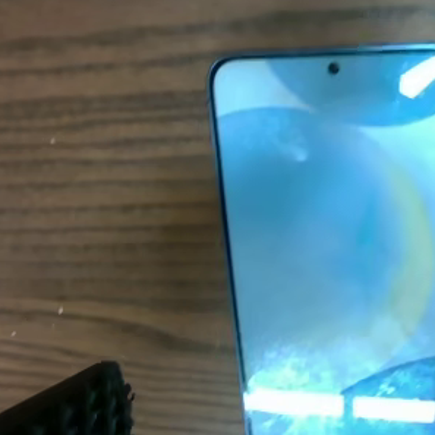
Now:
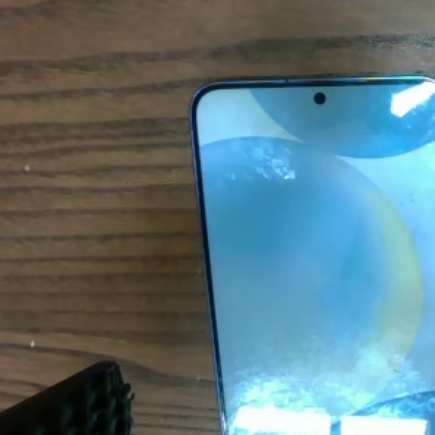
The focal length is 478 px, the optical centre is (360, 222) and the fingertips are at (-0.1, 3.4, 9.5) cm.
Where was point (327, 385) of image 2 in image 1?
[341, 351]
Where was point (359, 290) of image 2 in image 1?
[373, 261]
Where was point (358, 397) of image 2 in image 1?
[371, 362]
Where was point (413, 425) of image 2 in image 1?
[425, 406]
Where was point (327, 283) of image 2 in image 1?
[341, 255]
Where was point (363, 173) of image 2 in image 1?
[377, 143]
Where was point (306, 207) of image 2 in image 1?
[321, 176]
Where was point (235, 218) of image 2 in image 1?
[253, 189]
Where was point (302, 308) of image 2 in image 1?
[317, 277]
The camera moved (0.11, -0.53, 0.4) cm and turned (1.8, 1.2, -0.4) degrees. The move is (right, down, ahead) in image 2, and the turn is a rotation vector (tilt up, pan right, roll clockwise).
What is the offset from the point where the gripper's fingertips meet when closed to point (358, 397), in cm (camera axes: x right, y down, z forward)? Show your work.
Match in image 1: (371, 362)
Lens distortion: small
With the camera's turn undone = (371, 362) rotated by (-1.8, -1.2, 0.4) degrees = (360, 378)
Shift in y = 378 - 397 = -19 px
Pixels from centre = 378 - 222 = 156 px
Depth = (focal length * move down - pixels from centre * move ahead) / shift = (478 * (-0.53) - 156 * 0.4) / (-19) = (-253.34 - 62.4) / (-19) = -315.74 / (-19) = 16.6 cm
Right of the camera = (x - centre x) * depth / focal length = (358 - 360) * 16.6 / 478 = -0.1 cm
Down from the camera = (y - centre y) * depth / focal length = (397 - 222) * 16.6 / 478 = 6.1 cm
From the fingertips = (right, down, depth) - fingertips = (-0.1, 6.1, 16.6) - (-0.1, 3.4, 9.5) = (0.0, 2.7, 7.1) cm
Is that point where the fingertips would close? no
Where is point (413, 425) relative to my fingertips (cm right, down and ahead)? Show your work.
Match in image 1: (425, 406)
Lens distortion: small
With the camera's turn undone = (425, 406) rotated by (-1.8, -1.2, 0.4) degrees = (414, 423)
Shift in y = 423 - 425 = -2 px, too small to triangulate
Estimated depth ≈ 16.1 cm
Right of the camera = (x - centre x) * depth / focal length = (413 - 360) * 16.1 / 478 = 1.8 cm
Down from the camera = (y - centre y) * depth / focal length = (425 - 222) * 16.1 / 478 = 6.8 cm
From the fingertips = (right, down, depth) - fingertips = (1.8, 6.8, 16.1) - (-0.1, 3.4, 9.5) = (1.9, 3.4, 6.6) cm
Is that point where the fingertips would close? no
